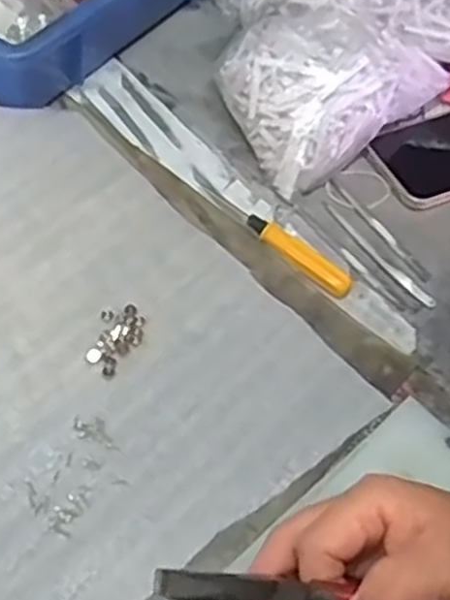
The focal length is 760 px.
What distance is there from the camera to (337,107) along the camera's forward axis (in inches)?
21.19

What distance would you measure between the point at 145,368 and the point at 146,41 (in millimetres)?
323

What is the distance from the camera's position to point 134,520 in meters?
0.41

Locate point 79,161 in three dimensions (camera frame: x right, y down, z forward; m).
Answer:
(-0.107, -0.102, 0.543)

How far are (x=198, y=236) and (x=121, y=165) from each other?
0.267 ft

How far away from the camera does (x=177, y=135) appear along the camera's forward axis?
1.921ft

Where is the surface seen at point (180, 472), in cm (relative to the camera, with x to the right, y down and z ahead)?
(-2.6, 9.6, 43.1)

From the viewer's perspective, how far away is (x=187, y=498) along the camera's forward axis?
424 millimetres

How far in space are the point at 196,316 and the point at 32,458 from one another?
13.7 centimetres

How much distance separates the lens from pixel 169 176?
0.56 m

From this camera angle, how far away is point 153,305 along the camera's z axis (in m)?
0.49

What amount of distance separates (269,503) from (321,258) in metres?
0.17

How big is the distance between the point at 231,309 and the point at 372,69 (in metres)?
0.20

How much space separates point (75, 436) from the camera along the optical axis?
1.431 ft

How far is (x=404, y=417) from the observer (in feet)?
1.52

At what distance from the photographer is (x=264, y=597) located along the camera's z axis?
0.32m

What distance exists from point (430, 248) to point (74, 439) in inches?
11.05

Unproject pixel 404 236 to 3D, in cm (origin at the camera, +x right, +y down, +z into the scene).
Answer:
(12.6, -4.6, 54.9)
